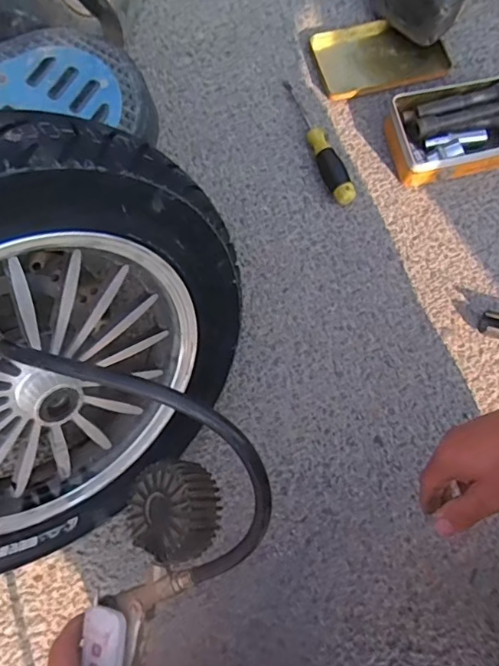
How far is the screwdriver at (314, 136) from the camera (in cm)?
65.7
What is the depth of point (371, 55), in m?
0.69
